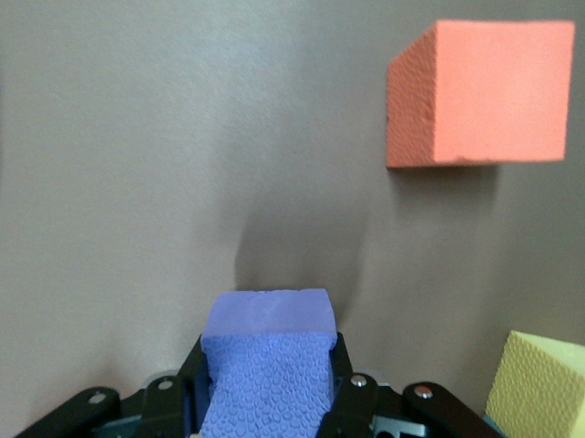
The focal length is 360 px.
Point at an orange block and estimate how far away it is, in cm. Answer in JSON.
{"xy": [475, 91], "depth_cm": 15.0}
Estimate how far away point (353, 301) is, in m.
0.218
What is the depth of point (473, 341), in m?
0.228
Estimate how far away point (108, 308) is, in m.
0.207
